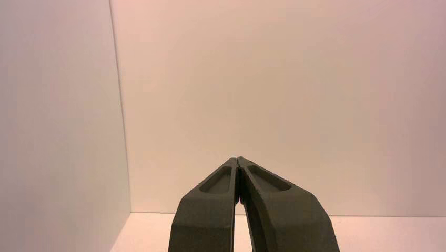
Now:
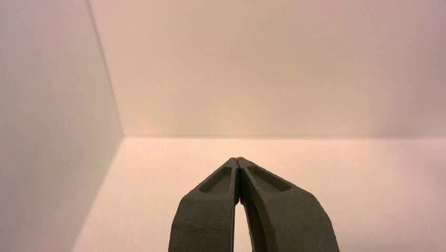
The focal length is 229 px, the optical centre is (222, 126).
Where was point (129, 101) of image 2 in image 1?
[145, 180]
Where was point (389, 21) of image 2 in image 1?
[379, 112]
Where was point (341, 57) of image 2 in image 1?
[342, 142]
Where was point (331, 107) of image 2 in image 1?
[340, 189]
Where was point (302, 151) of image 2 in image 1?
hidden
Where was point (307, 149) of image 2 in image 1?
hidden
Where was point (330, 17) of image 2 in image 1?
[326, 109]
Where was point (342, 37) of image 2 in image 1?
[339, 124]
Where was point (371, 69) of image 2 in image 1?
[372, 152]
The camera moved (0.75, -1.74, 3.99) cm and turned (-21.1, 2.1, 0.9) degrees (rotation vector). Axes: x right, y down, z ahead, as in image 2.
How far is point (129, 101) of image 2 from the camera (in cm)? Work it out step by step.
Same point in image 1: (145, 180)
Lens distortion: small
With the camera's turn undone = (145, 180) rotated by (21.1, -2.1, -0.9) degrees = (137, 96)
Parallax in x = 137 − 129 = 8 px, too small to triangulate
Depth by eye ≈ 61.8 cm
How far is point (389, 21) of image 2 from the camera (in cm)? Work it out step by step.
Same point in image 1: (379, 112)
Lens distortion: small
With the camera's turn undone = (379, 112) rotated by (21.1, -2.1, -0.9) degrees = (381, 20)
Parallax in x = 381 − 389 = -8 px, too small to triangulate
Depth by eye ≈ 49.4 cm
